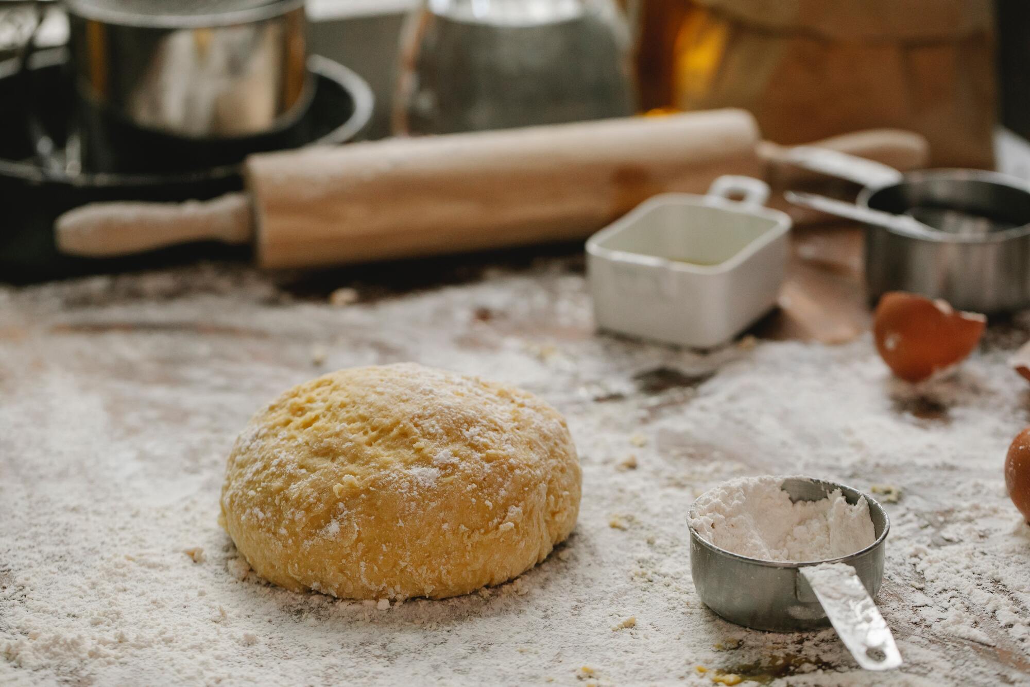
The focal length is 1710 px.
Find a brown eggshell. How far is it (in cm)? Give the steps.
Location: (923, 334)
Edge pixels: (872, 330), (978, 339)
Size in the image = √((978 − 872)² + (339 − 330)²) = 106 px
Real size ≈ 4.2 cm
Distance from the camera = focal length × real size ÷ size in the image = 1710 × 4.2 ÷ 106 = 67.8 cm
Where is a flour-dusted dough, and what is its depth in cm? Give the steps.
Location: (400, 484)
Edge pixels: (221, 493), (580, 474)
Size in the image = √((580 − 221)² + (493 − 474)²) = 360 px
Real size ≈ 12.0 cm
Distance from the camera = focal length × real size ÷ size in the image = 1710 × 12.0 ÷ 360 = 57.0 cm
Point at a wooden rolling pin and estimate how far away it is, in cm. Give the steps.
Location: (451, 190)
Edge pixels: (62, 239), (921, 140)
Size in the image = √((921 − 62)² + (239 − 140)²) = 865 px
Real size ≈ 40.9 cm
Distance from the camera = focal length × real size ÷ size in the image = 1710 × 40.9 ÷ 865 = 80.9 cm
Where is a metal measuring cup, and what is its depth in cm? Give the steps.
Location: (802, 585)
Edge pixels: (691, 558), (874, 603)
Size in the image = √((874 − 691)² + (603 − 558)²) = 188 px
Real size ≈ 5.9 cm
Distance from the camera = focal length × real size ÷ size in the image = 1710 × 5.9 ÷ 188 = 53.7 cm
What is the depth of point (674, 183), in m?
0.831
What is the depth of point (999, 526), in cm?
59.1
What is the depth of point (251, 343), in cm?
74.5
